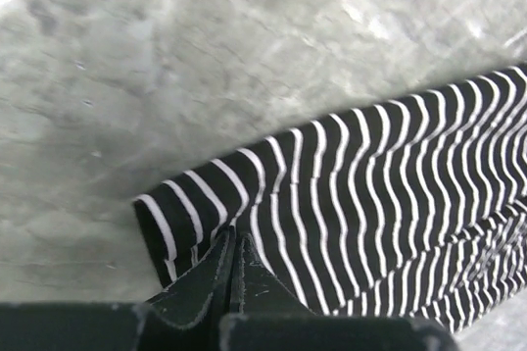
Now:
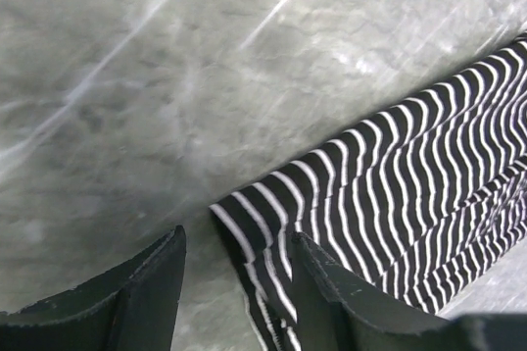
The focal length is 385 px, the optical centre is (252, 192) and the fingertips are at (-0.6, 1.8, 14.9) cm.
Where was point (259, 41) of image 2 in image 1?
out of view
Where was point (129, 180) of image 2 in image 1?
[85, 106]
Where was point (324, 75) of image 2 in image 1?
[331, 28]
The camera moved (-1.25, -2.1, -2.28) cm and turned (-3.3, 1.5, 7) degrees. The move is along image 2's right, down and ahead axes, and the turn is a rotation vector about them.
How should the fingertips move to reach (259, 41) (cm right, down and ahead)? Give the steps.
In image 1: out of view, so can't triangulate
Depth by eye ≈ 13.4 cm
Right of the camera = (x - centre x) · depth / focal length = (259 - 252) · 13.4 / 385 = 0.2 cm
Down from the camera = (y - centre y) · depth / focal length = (41 - 192) · 13.4 / 385 = -5.3 cm
From the fingertips = (right, down, depth) - fingertips = (0.2, -5.3, 13.4) - (-0.6, 1.8, 14.9) = (0.8, -7.1, -1.5) cm
Between the fingers? no
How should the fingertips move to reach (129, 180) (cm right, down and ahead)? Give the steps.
In image 1: (85, 106)
Lens distortion: small
Without the rotation = (85, 106) rotated by (3.3, -1.5, -7) degrees = (60, 104)
Parallax in y = 104 - 180 = -76 px
Pixels from centre = 104 - 192 = -88 px
Depth = (focal length · move down - pixels from centre · move ahead) / parallax = (385 · (-2.1) - (-88) · (-2.28)) / (-76) = (-808.5 - 200.64) / (-76) = -1009.14 / (-76) = 13.3 cm
Right of the camera = (x - centre x) · depth / focal length = (129 - 252) · 13.3 / 385 = -4.2 cm
Down from the camera = (y - centre y) · depth / focal length = (180 - 192) · 13.3 / 385 = -0.4 cm
From the fingertips = (right, down, depth) - fingertips = (-4.2, -0.4, 13.3) - (-0.6, 1.8, 14.9) = (-3.6, -2.2, -1.6) cm
Between the fingers? no
